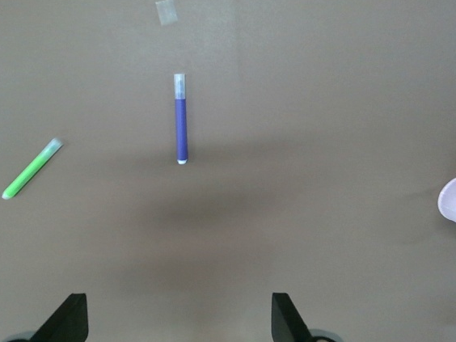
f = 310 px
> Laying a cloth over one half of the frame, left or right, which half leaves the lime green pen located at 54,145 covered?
left
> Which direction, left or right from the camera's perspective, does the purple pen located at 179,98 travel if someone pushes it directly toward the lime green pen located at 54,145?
left
